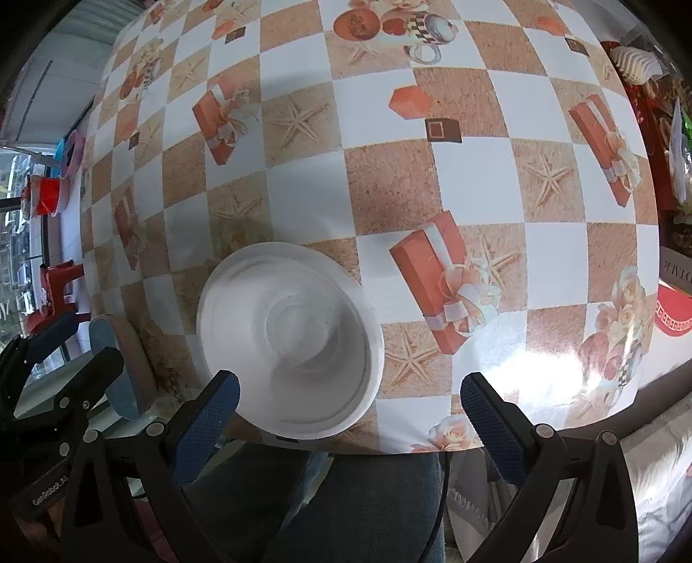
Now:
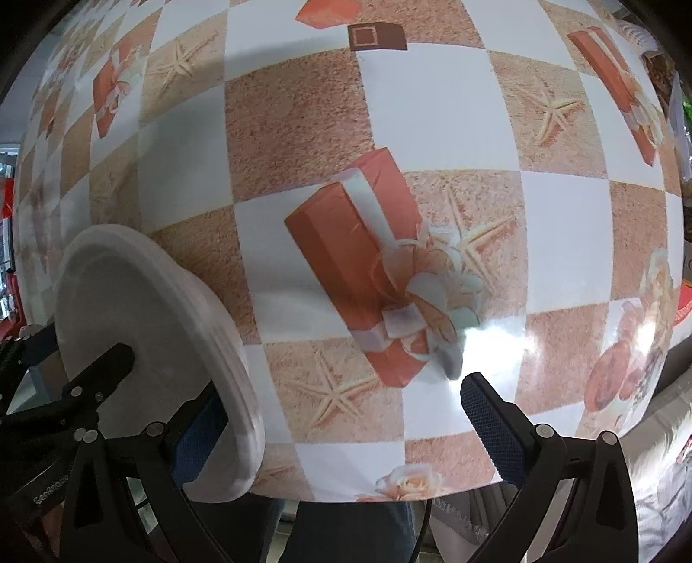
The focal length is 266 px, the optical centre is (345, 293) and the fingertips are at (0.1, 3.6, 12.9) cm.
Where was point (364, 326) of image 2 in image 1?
[433, 314]
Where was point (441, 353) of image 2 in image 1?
[476, 332]
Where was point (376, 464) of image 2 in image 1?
[430, 415]
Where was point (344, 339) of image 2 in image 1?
[420, 322]
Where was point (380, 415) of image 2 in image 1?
[437, 375]
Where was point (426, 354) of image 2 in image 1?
[467, 332]
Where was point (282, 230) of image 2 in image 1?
[388, 255]
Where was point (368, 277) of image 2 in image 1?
[436, 285]
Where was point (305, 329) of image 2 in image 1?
[397, 316]
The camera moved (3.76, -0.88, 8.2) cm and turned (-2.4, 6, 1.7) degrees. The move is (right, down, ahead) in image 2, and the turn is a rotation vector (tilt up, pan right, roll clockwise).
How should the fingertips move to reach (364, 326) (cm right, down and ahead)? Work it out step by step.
Match in image 1: (433, 314)
Lens distortion: too large to triangulate
Estimated depth ≈ 11.9 cm
Right of the camera = (x - centre x) × depth / focal length = (364 - 345) × 11.9 / 266 = 0.8 cm
Down from the camera = (y - centre y) × depth / focal length = (326 - 293) × 11.9 / 266 = 1.5 cm
From the fingertips = (right, down, depth) - fingertips = (0.8, 1.5, 11.9) - (0.1, 3.6, 12.9) = (0.7, -2.1, -1.0) cm
Is that point where the fingertips would close? no
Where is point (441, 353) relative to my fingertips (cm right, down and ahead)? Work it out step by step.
Match in image 1: (476, 332)
Lens distortion: small
With the camera's turn undone = (476, 332) rotated by (2.4, -6, -1.7) degrees = (443, 316)
Parallax in y = 316 - 353 = -37 px
Pixels from centre = 316 - 293 = 23 px
Depth = (focal length × move down - pixels from centre × move ahead) / parallax = (266 × (-0.88) - 23 × 8.2) / (-37) = (-234.08 - 188.6) / (-37) = -422.68 / (-37) = 11.4 cm
Right of the camera ≈ 4.4 cm
Down from the camera ≈ 2.7 cm
From the fingertips = (right, down, depth) - fingertips = (4.4, 2.7, 11.4) - (0.1, 3.6, 12.9) = (4.3, -0.9, -1.5) cm
Is that point where the fingertips would close? maybe
